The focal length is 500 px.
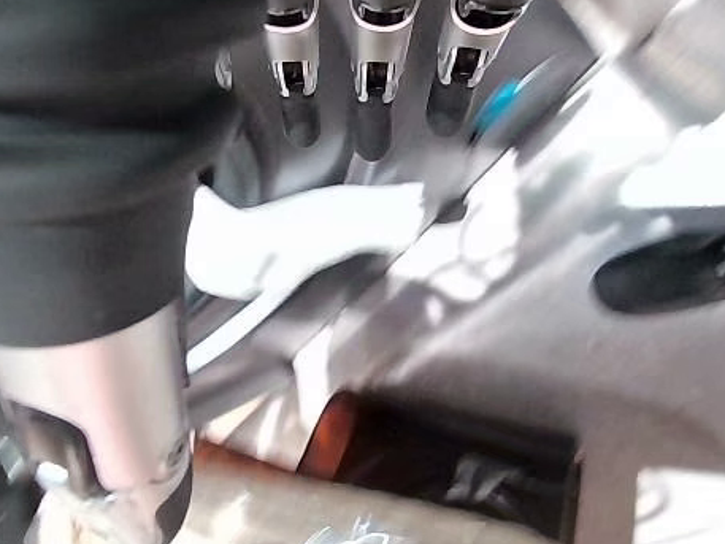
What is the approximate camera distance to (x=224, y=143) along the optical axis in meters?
0.06

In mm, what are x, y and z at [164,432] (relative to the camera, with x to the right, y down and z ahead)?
(-33, 27, 82)

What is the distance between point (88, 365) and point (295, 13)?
92mm

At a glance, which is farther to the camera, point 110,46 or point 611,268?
point 611,268

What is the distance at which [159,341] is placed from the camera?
73mm

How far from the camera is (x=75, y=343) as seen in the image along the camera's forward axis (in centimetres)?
6.4

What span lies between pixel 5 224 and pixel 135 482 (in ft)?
0.17

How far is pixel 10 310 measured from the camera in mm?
59

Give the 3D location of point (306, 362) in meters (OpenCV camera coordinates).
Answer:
(-0.079, 0.129, 0.705)

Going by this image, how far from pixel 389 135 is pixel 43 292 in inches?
5.37

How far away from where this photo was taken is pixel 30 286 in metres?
0.06

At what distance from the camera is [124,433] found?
0.08 metres

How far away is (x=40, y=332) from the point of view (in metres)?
0.06

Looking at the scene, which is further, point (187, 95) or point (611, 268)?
point (611, 268)

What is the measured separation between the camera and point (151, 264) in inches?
2.56

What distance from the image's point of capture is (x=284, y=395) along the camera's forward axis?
0.73m

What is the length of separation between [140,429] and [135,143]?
4.8 cm

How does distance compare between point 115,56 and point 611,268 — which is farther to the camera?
point 611,268

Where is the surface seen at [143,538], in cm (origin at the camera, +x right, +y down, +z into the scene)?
(-4.0, 4.9, 8.9)

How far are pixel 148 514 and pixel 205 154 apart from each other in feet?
0.22
